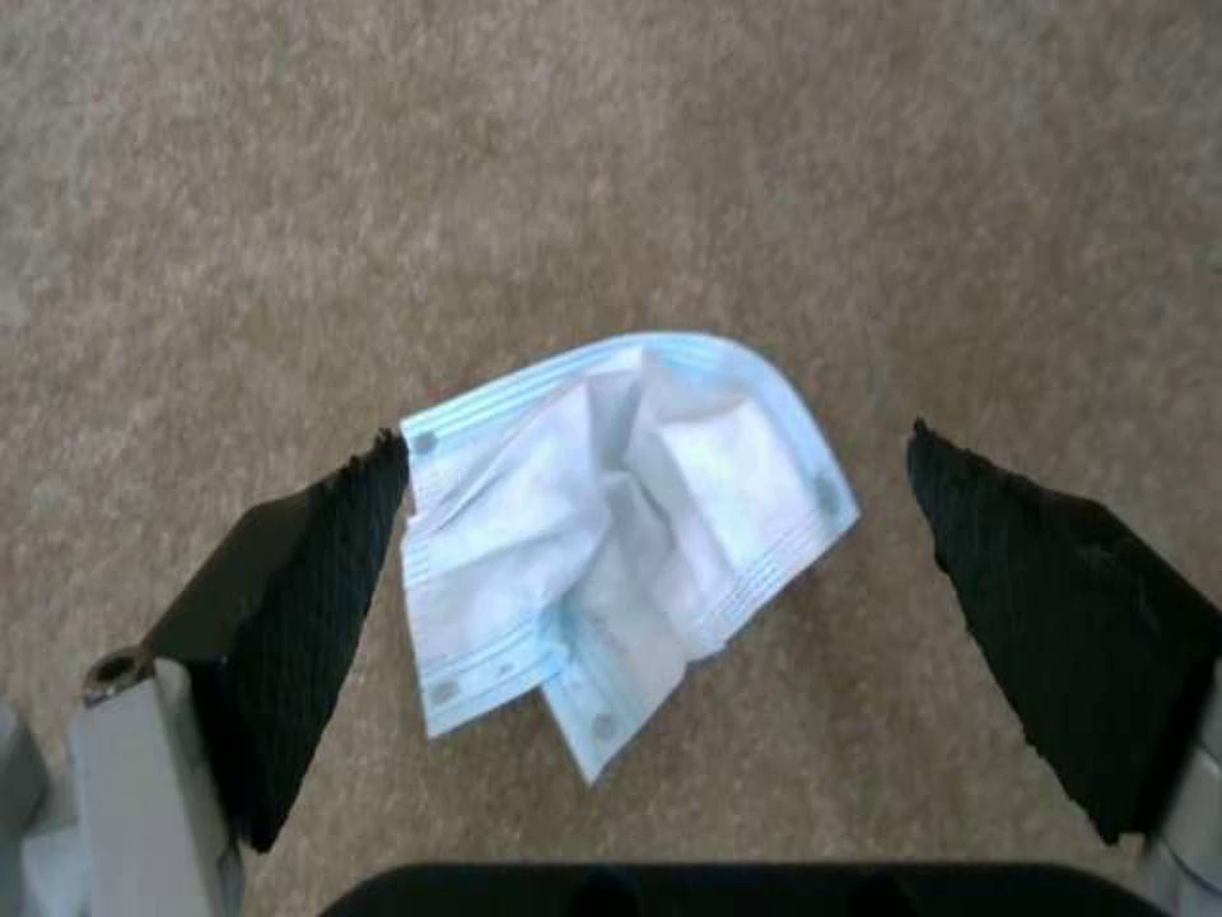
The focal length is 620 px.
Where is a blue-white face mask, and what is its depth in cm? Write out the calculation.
Position in the image: (621, 494)
Edge pixels: (453, 400), (704, 655)
Span in pixels = sqrt((704 - 453)^2 + (655 - 400)^2) = 358 px
True span: about 10.5 cm
Distance from the camera = focal length * true span / span in pixels = 620 * 10.5 / 358 = 18.2 cm
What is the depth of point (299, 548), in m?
0.087
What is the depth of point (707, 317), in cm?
22.0
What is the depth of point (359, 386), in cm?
21.4
